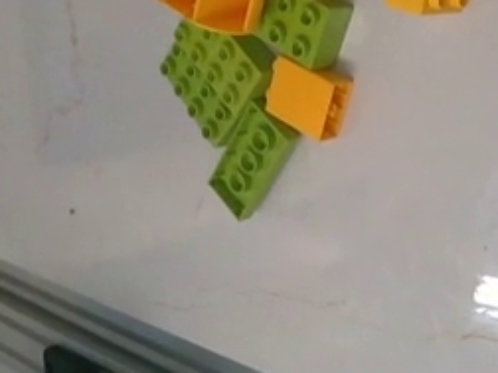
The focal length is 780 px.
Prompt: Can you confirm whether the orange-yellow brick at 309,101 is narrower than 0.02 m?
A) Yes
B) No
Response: B

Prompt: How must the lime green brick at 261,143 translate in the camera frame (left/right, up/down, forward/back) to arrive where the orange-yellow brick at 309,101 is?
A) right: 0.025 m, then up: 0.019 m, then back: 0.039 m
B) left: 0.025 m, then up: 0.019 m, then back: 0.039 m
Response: A

